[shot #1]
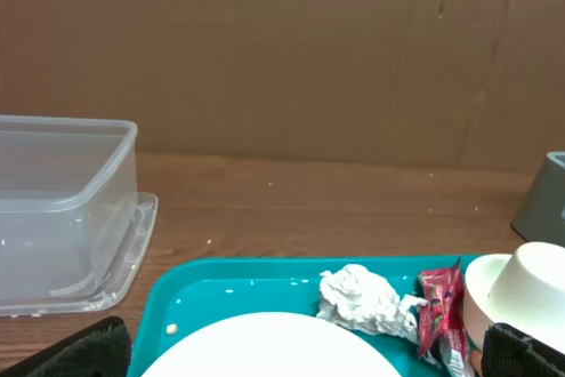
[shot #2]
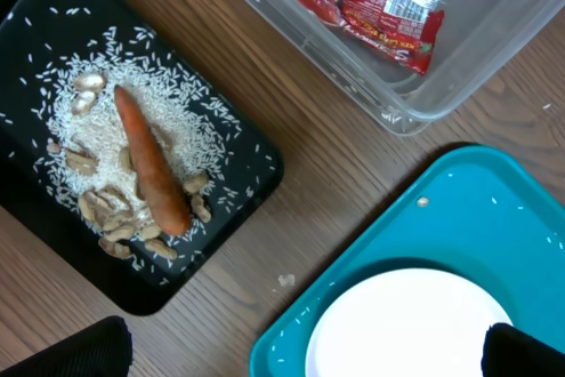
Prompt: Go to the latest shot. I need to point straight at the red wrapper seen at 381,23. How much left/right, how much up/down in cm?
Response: Right by 5.4 centimetres and up by 7.4 centimetres

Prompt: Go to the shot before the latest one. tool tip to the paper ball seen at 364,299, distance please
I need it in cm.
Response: 21.6 centimetres

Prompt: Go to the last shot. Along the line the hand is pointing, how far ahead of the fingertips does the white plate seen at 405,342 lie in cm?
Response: 17.5 centimetres

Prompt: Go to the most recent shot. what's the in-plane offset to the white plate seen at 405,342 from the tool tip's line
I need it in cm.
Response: Right by 8.7 centimetres and down by 18.3 centimetres

